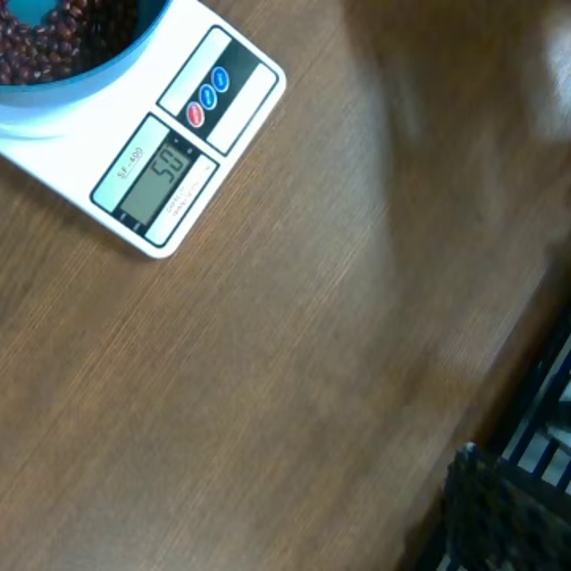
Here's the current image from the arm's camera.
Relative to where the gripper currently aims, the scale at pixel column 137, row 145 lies 5 cm left and 1 cm up.
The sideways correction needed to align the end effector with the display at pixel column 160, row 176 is 3 cm left.
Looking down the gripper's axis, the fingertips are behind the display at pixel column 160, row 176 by 25 cm.
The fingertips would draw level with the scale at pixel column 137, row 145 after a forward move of 26 cm.
